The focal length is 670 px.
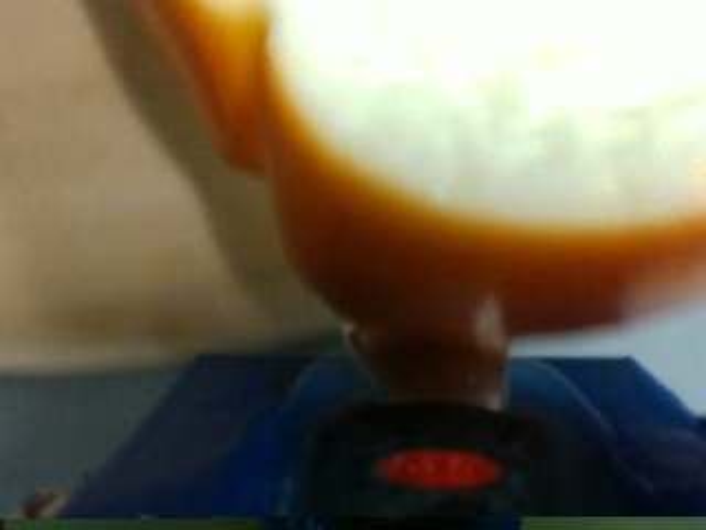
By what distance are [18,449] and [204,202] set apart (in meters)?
0.043

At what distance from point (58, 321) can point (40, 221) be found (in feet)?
0.044

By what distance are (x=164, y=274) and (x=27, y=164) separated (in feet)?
0.077

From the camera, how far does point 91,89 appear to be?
0.093m

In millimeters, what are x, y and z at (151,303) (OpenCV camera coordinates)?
(-28, 5, 90)

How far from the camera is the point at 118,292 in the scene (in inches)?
3.51

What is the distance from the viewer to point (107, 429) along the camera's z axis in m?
0.094

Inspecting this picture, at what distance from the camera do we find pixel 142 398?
0.095m

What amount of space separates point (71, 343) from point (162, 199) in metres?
0.022

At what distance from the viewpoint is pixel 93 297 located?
0.089m

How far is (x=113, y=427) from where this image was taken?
3.71 inches

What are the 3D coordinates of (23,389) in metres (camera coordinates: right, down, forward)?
(-0.048, 0.018, 0.095)

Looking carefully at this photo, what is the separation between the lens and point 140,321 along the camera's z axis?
90 mm

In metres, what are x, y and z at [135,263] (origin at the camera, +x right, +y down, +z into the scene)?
(-0.030, 0.000, 0.090)

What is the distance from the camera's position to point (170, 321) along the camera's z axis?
3.55 inches

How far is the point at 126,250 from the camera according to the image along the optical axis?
3.54 inches
